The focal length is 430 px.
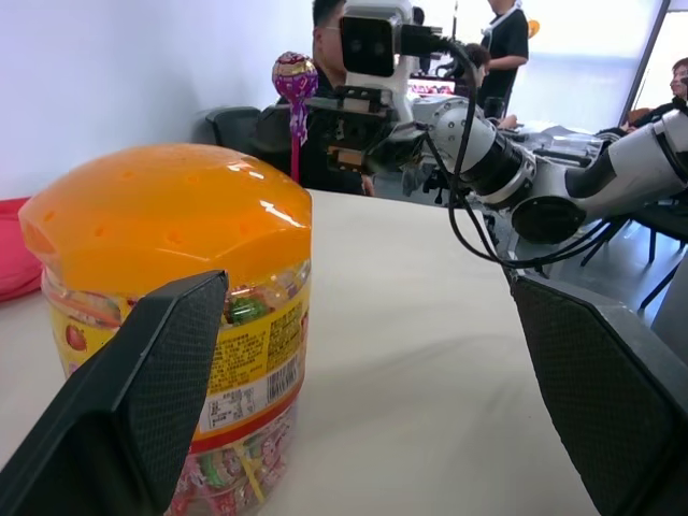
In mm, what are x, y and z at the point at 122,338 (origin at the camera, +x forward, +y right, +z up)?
(66, -35, -12)

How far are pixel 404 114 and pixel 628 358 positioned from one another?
302 millimetres

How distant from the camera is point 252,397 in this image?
0.203 m

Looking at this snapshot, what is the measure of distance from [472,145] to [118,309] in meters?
0.315

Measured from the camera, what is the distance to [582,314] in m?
0.074

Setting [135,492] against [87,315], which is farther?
[87,315]

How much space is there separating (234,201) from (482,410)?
0.926ft

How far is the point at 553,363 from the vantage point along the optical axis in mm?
82

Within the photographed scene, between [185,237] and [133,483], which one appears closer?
[133,483]

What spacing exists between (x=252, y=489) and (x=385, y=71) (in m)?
0.291

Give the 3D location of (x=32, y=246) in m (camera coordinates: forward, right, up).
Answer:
(0.170, -0.127, 0.005)

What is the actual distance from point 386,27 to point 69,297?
0.811 feet

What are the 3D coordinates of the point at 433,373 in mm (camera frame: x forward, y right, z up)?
(392, 83, -105)

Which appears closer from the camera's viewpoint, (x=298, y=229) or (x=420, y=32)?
(x=298, y=229)

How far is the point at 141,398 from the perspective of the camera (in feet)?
0.198

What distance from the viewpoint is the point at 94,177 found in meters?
0.178

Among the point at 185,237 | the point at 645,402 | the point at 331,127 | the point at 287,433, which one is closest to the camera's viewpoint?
the point at 645,402

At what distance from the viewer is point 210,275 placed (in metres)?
0.097

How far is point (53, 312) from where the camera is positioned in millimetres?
180

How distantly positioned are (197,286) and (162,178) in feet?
0.375

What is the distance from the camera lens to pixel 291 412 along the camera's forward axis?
0.235m

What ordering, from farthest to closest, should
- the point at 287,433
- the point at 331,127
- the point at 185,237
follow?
the point at 331,127
the point at 287,433
the point at 185,237

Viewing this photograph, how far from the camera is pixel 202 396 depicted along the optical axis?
0.275ft
